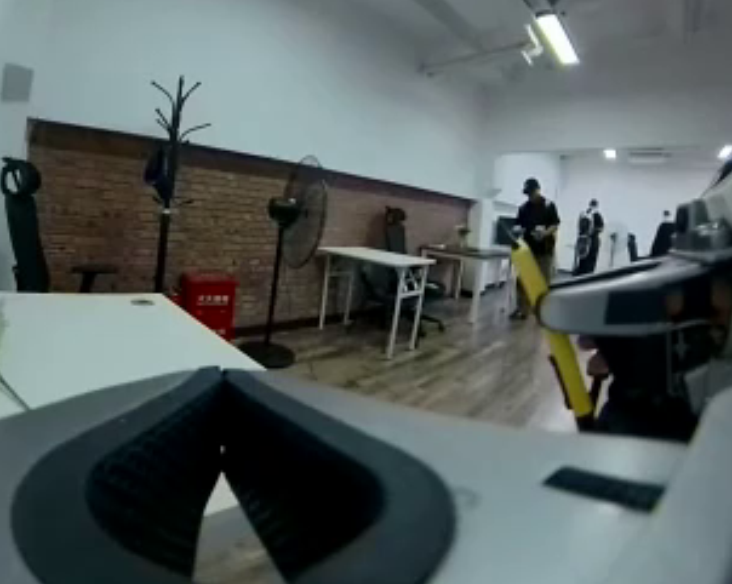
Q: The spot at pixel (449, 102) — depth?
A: 469.2 centimetres
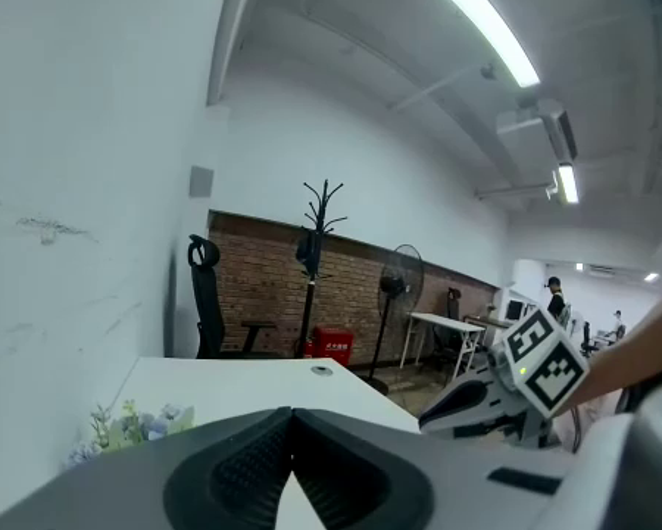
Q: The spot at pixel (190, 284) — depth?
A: 142.8 centimetres
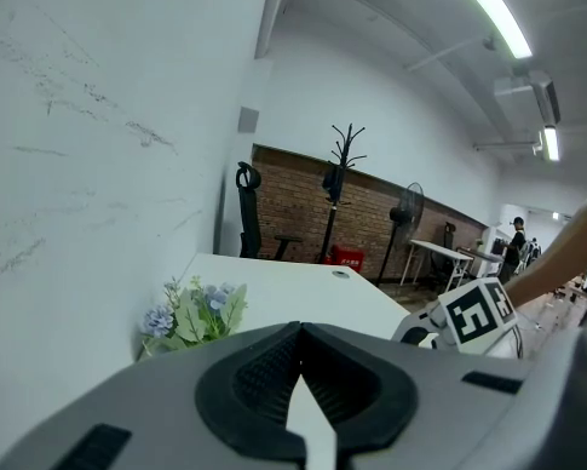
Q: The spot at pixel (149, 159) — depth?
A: 21.2 centimetres
